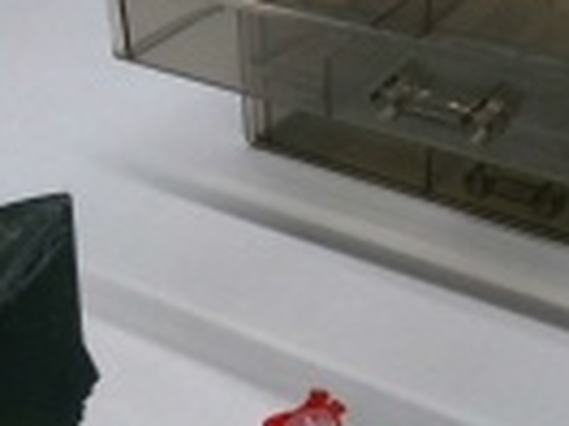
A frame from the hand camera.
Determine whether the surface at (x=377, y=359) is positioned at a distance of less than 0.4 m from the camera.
Yes.

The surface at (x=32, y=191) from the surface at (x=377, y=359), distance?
Approx. 0.156 m.

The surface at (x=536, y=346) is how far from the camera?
Approx. 0.279 m.

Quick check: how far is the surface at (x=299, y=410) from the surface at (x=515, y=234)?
Approx. 0.132 m.

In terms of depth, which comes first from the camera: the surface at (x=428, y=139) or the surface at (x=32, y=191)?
The surface at (x=428, y=139).

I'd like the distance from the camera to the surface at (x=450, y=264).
Approx. 0.315 m.

